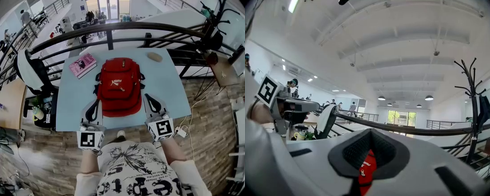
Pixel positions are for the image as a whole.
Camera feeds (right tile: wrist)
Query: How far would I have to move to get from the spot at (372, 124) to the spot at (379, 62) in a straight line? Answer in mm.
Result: 3386
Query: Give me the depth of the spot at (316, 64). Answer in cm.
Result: 239.0
